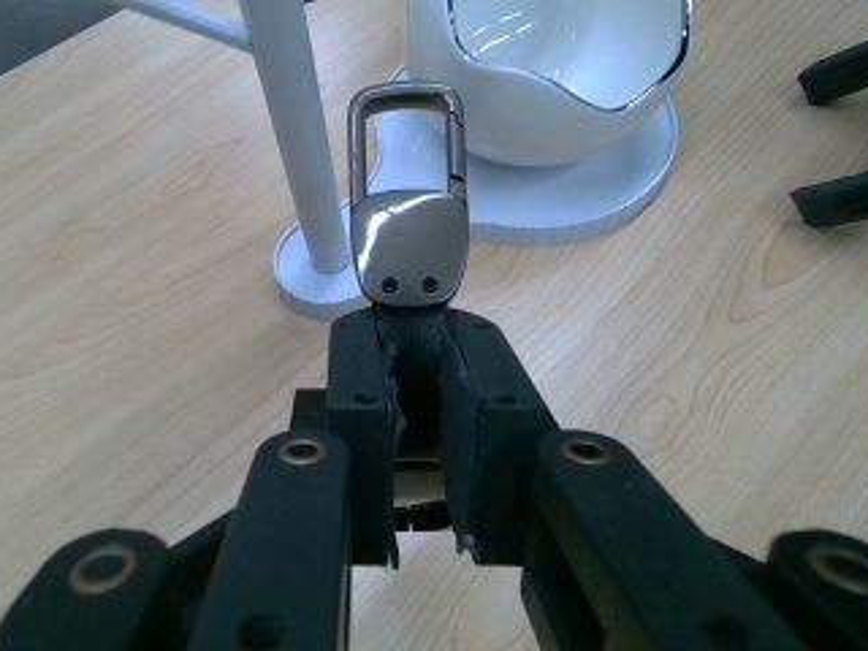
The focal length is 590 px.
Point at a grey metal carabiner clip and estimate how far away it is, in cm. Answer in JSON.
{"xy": [408, 223], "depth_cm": 10.8}
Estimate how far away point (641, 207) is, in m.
0.31
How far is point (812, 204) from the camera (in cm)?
28.0
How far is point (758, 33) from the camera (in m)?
0.37
